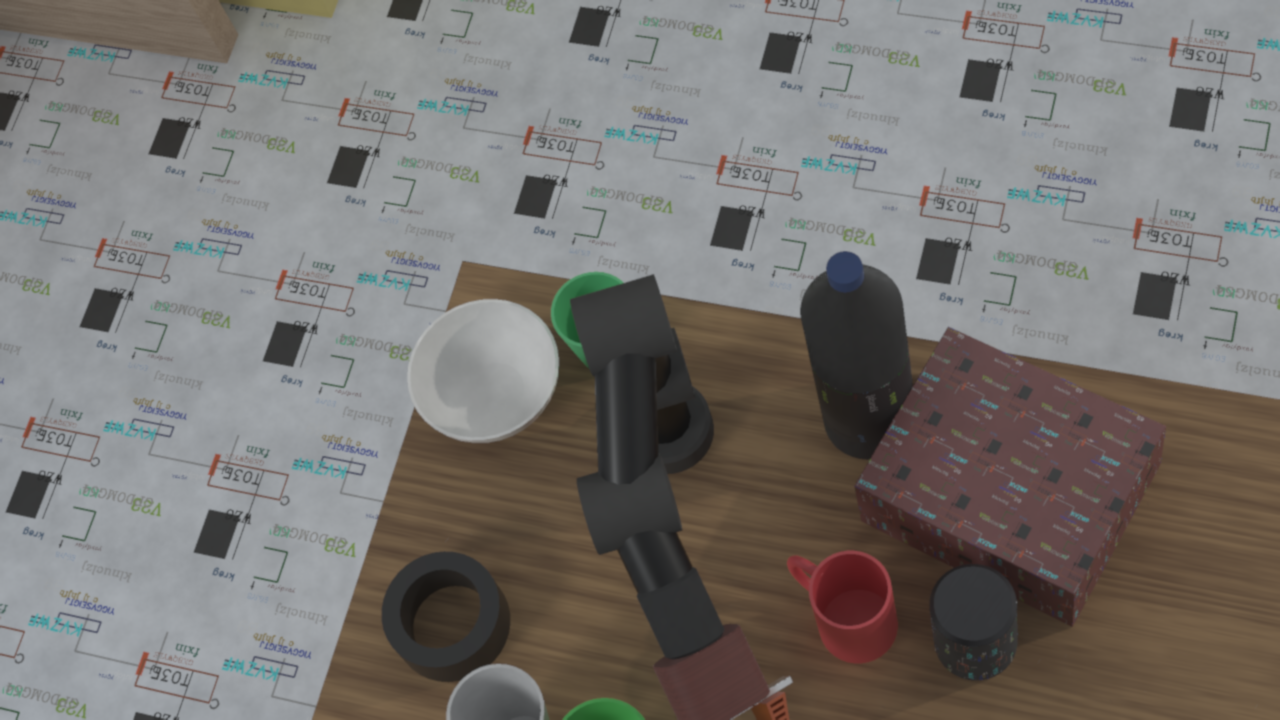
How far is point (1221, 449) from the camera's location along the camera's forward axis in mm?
1965

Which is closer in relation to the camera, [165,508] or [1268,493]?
[1268,493]

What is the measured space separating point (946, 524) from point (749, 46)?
1296 mm

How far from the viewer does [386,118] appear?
3.080 meters

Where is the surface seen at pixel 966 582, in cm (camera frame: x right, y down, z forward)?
(28.0, 19.1, 183.7)

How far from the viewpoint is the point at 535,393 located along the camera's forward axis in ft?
6.871

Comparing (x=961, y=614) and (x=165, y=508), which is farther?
(x=165, y=508)

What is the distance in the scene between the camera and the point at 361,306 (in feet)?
9.699

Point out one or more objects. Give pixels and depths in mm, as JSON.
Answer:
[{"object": "box", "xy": [1010, 473], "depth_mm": 1891}]

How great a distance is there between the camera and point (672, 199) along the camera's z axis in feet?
9.668

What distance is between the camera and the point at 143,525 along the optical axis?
2.869 meters

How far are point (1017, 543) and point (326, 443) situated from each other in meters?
1.260

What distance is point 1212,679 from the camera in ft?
6.163

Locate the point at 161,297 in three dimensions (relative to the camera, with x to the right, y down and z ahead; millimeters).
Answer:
(-673, -88, 3015)

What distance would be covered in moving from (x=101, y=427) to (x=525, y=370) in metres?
1.045

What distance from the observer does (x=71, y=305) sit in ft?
9.954

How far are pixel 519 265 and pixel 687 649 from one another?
49.08 inches

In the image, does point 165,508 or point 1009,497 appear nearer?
point 1009,497
